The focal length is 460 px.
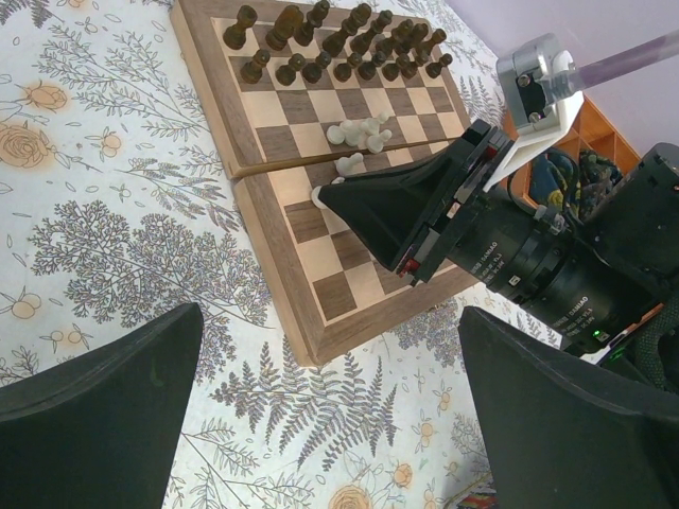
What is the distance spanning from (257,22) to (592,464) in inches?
15.05

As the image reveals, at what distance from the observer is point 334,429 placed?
1.112 ft

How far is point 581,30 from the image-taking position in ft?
1.885

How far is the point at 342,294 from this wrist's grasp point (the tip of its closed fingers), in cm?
19.6

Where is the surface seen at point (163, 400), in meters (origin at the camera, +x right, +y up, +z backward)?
(-0.045, -0.037, -0.116)

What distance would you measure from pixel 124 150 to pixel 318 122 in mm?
150

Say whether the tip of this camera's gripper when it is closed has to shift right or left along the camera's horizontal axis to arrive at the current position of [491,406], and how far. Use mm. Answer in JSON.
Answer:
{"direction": "right", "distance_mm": 43}

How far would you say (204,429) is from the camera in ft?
0.945

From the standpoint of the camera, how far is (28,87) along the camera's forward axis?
0.930 ft

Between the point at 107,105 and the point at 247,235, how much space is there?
12.9 cm

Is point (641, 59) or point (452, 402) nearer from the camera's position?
point (641, 59)

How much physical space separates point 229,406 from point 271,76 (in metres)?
0.250

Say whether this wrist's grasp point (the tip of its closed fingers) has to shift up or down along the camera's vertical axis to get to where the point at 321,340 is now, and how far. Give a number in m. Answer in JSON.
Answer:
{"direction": "down", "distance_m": 0.041}

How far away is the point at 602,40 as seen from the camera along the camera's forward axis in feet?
1.897

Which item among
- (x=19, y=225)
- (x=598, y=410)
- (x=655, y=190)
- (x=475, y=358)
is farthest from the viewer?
(x=19, y=225)

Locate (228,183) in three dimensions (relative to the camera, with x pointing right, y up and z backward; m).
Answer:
(-0.084, 0.053, -0.344)

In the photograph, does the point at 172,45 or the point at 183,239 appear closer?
the point at 183,239

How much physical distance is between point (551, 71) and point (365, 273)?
0.643 ft

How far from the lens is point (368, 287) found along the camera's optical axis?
1.183 feet

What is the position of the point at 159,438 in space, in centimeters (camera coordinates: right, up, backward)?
(-4.5, -4.6, -11.3)

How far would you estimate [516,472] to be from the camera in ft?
0.340

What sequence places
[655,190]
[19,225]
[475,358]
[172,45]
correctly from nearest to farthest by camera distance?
1. [475,358]
2. [655,190]
3. [19,225]
4. [172,45]

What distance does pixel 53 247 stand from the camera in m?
0.268

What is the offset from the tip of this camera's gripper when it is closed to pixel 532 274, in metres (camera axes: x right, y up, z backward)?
(0.115, 0.009, -0.116)

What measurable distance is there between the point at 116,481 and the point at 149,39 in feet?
1.103

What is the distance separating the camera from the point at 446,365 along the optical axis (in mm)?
420
